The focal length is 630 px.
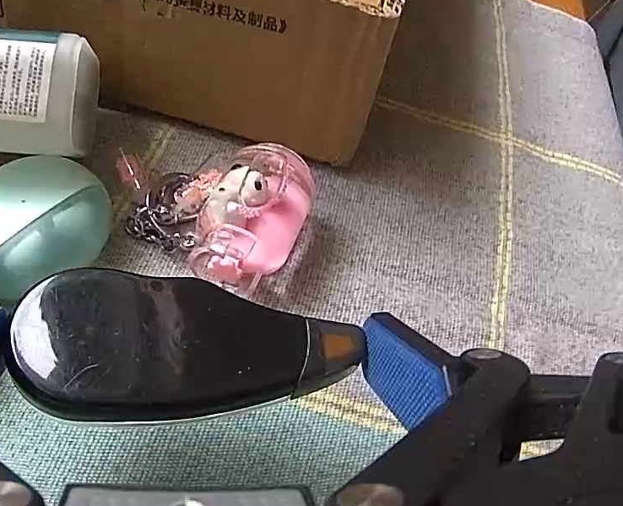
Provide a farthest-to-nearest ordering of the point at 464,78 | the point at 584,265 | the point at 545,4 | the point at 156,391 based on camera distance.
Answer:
the point at 545,4 > the point at 464,78 > the point at 584,265 > the point at 156,391

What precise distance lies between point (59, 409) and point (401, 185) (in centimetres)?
18.0

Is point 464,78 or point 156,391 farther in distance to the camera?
point 464,78

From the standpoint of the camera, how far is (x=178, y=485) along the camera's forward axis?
6.74 inches

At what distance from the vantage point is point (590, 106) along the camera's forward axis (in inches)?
12.96

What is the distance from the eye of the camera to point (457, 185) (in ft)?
0.876

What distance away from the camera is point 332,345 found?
0.136m

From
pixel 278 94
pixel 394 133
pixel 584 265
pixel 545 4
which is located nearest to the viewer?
pixel 278 94

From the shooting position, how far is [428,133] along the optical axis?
11.19 inches

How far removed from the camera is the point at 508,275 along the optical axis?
0.800 feet

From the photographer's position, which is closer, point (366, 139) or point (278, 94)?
point (278, 94)

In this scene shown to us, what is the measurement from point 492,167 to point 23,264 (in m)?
0.203

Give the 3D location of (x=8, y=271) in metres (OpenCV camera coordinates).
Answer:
(-0.094, 0.008, 0.181)

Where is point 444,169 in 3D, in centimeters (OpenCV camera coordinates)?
(5.9, -3.5, 27.2)

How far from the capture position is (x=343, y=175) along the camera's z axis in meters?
0.256

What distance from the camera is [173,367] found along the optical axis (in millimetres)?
122

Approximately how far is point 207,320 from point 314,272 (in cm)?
9.9

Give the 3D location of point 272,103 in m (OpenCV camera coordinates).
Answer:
(-0.014, -0.056, 0.233)

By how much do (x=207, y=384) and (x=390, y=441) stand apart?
0.092 meters

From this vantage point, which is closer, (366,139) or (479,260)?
(479,260)

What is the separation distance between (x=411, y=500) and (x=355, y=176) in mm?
202

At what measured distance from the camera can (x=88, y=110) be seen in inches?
7.75

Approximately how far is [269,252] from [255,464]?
6.9cm
